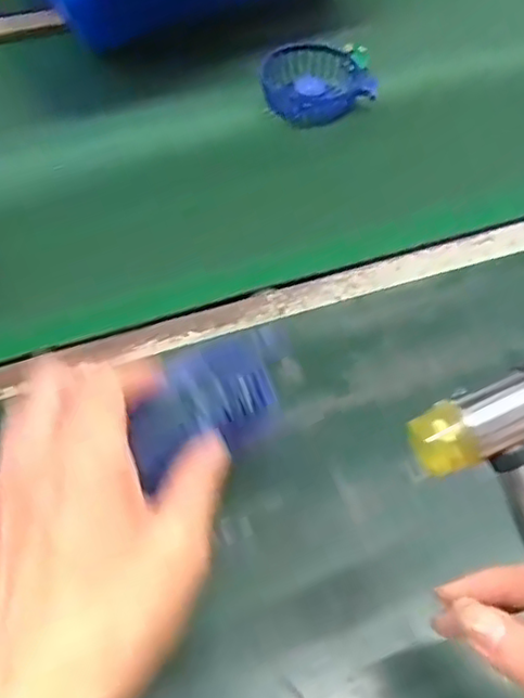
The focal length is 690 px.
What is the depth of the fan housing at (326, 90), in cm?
63.4
